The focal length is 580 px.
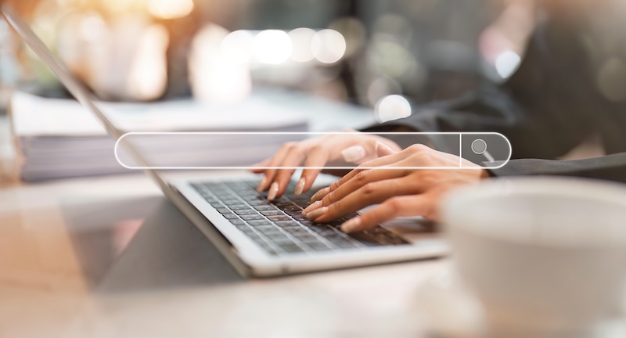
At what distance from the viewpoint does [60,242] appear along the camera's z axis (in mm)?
499

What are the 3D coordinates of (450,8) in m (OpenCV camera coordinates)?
(0.52, -0.61, 2.21)

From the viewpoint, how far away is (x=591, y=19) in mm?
930

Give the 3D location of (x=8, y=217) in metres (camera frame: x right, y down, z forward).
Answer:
(-0.30, 0.05, 0.58)

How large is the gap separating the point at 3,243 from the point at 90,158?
0.27 meters

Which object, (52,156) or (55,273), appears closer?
(55,273)

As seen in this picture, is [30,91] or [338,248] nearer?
[338,248]

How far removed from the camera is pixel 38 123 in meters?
0.74

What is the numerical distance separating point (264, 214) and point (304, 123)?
0.35 metres

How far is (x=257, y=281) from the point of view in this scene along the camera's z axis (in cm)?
39

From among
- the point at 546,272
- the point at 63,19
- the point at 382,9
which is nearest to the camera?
the point at 546,272

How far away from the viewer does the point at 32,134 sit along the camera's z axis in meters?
0.72

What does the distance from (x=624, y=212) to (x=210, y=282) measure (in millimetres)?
252

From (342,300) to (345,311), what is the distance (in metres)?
0.01

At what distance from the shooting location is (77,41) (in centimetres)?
110

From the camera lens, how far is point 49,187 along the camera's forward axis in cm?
72

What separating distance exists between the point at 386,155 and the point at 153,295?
0.69 ft

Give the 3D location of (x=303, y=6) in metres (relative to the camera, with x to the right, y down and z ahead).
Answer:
(-0.04, -0.67, 2.41)

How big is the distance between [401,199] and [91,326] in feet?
0.78

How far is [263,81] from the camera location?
2.16 metres

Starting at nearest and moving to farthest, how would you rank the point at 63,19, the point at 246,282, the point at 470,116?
the point at 246,282
the point at 470,116
the point at 63,19

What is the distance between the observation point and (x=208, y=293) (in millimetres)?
377

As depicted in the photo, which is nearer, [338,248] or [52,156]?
[338,248]
